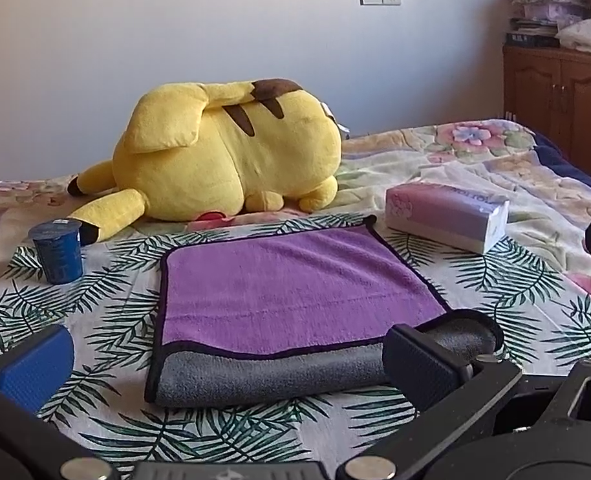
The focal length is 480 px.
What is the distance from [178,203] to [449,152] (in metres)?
0.642

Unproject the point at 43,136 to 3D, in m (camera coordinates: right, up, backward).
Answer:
(-0.954, 0.394, -1.628)

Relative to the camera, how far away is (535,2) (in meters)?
1.593

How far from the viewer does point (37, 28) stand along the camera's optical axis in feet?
4.778

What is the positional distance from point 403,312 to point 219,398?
20.7 cm

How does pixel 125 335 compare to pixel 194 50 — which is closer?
pixel 125 335

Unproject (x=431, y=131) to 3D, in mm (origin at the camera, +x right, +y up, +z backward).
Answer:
(341, 262, -1140)

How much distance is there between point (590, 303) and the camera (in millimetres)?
459

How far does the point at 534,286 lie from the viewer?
1.651 ft

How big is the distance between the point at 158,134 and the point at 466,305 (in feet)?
1.611

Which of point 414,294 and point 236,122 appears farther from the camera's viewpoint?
point 236,122

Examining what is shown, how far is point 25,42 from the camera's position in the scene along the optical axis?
1465 millimetres

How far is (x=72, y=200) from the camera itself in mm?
864

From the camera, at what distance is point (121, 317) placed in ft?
1.535

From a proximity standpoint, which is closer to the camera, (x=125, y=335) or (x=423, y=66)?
(x=125, y=335)

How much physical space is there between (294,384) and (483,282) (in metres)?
0.273

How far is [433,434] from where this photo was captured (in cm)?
7.2
